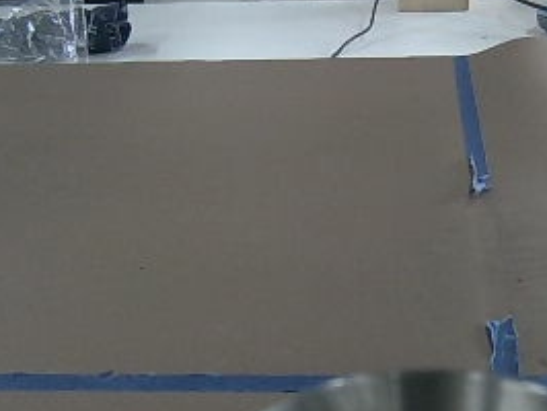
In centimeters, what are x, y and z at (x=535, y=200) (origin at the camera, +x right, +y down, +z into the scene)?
(12.1, -0.3, 43.5)

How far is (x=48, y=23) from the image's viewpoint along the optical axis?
1.015 meters

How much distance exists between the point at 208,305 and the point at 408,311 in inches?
3.01

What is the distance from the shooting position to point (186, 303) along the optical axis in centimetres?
37.1

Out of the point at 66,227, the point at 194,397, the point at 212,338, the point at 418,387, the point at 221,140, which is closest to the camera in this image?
the point at 418,387

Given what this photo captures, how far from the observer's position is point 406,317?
0.349 meters

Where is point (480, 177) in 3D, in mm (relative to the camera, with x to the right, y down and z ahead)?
(101, -14, 463)

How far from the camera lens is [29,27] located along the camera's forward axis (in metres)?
1.001

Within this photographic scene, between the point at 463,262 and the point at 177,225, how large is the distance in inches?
5.19

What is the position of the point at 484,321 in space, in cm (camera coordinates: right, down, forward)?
(7.7, 4.2, 34.2)

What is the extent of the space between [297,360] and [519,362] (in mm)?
76

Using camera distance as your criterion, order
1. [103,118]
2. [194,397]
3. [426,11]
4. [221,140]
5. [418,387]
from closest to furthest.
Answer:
[418,387] < [194,397] < [221,140] < [103,118] < [426,11]

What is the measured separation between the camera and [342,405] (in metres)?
0.133

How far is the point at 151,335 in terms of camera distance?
35.1cm

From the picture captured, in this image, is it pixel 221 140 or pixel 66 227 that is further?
pixel 221 140

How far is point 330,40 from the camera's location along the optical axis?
114.6 centimetres

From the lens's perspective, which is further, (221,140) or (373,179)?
(221,140)

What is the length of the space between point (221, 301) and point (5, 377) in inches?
3.27

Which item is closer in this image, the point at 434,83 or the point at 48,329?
the point at 48,329

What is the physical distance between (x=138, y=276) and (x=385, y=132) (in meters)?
0.193

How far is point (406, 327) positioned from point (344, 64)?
35.0 cm

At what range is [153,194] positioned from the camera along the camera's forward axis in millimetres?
474

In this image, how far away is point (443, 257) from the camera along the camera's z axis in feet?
1.283
